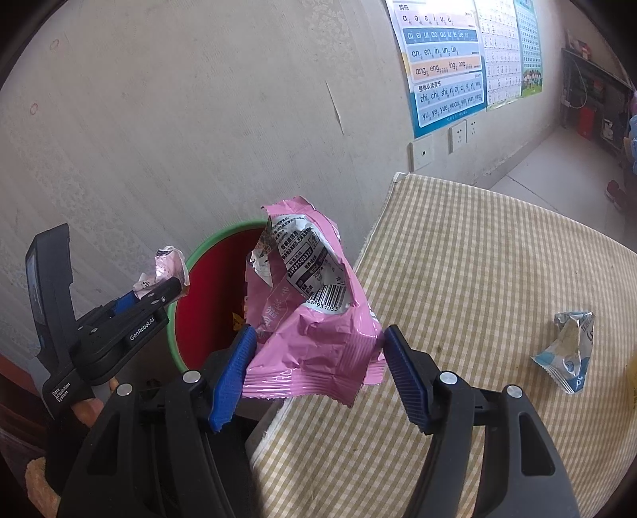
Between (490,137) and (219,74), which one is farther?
(490,137)

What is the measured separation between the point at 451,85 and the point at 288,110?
18.34 inches

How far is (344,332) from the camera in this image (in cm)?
11.0

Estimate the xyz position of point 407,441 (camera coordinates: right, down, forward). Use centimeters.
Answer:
(7.8, 15.1, 16.5)

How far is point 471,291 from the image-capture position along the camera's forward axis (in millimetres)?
223

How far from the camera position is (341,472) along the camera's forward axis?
0.537 ft

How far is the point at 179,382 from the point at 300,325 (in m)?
0.06

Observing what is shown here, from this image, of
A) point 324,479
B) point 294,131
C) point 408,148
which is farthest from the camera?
point 408,148

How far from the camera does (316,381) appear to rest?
0.12m

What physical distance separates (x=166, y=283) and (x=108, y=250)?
0.942 ft

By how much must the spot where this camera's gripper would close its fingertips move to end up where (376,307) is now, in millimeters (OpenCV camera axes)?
(60, 4, 122)

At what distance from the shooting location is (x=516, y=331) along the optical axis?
0.593ft

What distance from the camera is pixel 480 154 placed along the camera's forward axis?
2.230ft

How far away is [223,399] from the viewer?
0.237ft

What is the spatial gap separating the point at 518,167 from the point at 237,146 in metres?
1.29

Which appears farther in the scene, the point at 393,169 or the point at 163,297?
the point at 393,169

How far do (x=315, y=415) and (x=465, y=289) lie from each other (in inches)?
7.87

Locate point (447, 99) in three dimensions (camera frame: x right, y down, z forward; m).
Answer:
(0.341, -0.450, 0.469)

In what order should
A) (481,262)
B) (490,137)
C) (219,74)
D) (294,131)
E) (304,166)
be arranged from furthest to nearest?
(490,137) → (304,166) → (294,131) → (219,74) → (481,262)

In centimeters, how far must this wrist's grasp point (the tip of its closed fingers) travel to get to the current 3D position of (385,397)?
12.0

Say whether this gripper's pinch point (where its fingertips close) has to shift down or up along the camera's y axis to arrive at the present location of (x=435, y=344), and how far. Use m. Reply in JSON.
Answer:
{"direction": "down", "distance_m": 0.036}

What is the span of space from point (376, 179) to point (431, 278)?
37.5 cm

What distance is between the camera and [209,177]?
1.196ft

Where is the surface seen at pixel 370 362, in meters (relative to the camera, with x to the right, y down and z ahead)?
(0.027, 0.049, 0.119)

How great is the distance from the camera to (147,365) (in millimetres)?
561

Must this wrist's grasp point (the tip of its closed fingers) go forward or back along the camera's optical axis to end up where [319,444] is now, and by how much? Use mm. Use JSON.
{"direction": "forward", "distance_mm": 57}
